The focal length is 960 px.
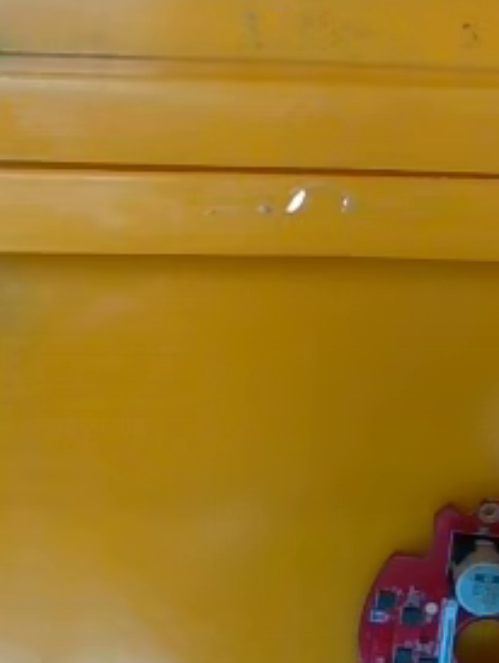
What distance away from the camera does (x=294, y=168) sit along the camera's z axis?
0.177 metres

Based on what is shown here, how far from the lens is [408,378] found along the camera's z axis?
254 millimetres

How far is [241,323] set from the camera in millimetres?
249

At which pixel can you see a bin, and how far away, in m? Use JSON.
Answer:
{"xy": [316, 151], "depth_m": 0.176}

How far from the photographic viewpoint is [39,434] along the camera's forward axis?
255 mm

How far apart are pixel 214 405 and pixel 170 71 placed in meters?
0.085

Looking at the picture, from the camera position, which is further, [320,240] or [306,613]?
[306,613]

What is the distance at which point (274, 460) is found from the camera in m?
0.259

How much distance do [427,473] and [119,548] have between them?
89 millimetres

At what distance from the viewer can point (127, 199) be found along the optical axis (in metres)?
0.176

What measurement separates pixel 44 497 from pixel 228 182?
122 millimetres

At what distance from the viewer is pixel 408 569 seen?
265 millimetres

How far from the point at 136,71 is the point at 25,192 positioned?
67mm

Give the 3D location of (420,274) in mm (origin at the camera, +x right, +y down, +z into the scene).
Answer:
(44, -14, 247)

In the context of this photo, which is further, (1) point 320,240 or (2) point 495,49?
(2) point 495,49

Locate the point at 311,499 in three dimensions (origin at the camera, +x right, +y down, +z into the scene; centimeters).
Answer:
(1.7, 4.7, 26.2)

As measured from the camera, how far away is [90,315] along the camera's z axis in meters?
0.247

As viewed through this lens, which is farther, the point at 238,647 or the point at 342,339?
the point at 238,647
